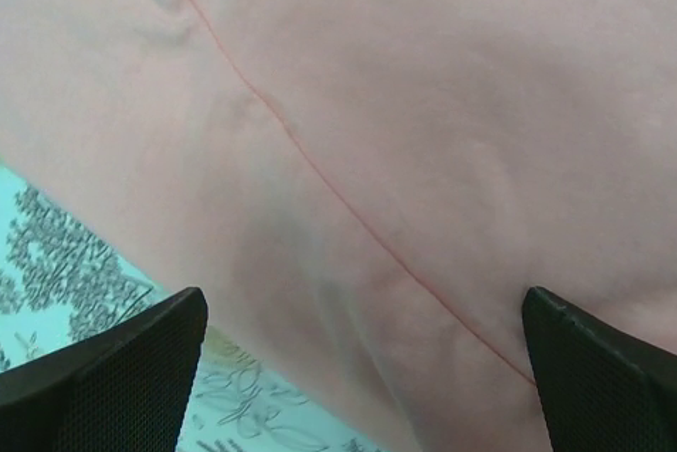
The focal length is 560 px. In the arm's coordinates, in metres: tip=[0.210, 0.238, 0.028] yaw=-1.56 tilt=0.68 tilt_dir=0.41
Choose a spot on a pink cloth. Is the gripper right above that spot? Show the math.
Pink cloth: at (359, 110)
Spot straight below the gripper: (375, 287)
Offset right in the image ≈ -0.005 m
Offset up in the image ≈ 0.049 m
Image right, in the arm's axes = (cos(yaw), sin(yaw)) = (cos(-1.56), sin(-1.56)) = (0.011, -1.000)
Image up, in the arm's axes = (-sin(yaw), cos(yaw)) = (1.000, 0.011)
Move = offset right · image right + offset up · image up = -0.005 · (0.011, -1.000) + 0.049 · (1.000, 0.011) = (0.049, 0.006) m
Target = tip + move = (0.210, 0.238) + (0.049, 0.006) = (0.259, 0.244) m
Length of the move = √(0.049² + 0.006²) = 0.049 m
Lined up (within 0.02 m)? 0.049 ≥ 0.02, so no
